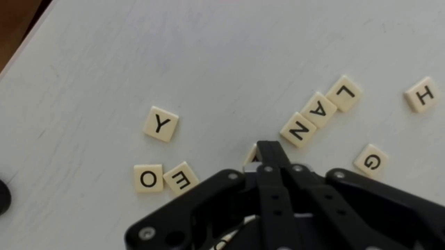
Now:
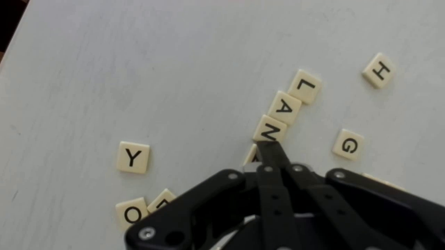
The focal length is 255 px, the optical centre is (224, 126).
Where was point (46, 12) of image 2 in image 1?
out of view
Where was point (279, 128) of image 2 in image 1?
[308, 129]
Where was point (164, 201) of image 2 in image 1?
[180, 173]
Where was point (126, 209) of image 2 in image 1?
[143, 172]
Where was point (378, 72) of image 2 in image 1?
[421, 96]
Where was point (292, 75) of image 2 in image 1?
[334, 79]
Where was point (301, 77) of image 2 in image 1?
[343, 84]
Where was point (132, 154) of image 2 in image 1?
[161, 121]
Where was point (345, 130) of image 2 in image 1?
[372, 145]
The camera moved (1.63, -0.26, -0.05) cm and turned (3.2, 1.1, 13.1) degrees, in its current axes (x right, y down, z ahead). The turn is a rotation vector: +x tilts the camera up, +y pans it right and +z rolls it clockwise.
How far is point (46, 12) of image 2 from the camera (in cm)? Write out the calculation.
In image 1: out of view, so can't triangulate
Estimated depth ≈ 15.0 cm
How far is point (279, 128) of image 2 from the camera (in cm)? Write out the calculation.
In image 1: (308, 129)
Lens distortion: small
With the camera's turn undone = (308, 129) rotated by (-3.2, -1.1, -13.1) degrees = (303, 125)
Disparity in x = 303 − 279 = 24 px
Pixels from centre = 303 − 224 = 79 px
Depth = (focal length × move right − pixels from centre × move ahead) ÷ disparity = (255 × 1.63 − 79 × (-0.05)) ÷ 24 = (415.65 − (-3.95)) ÷ 24 = 419.6 ÷ 24 = 17.5 cm
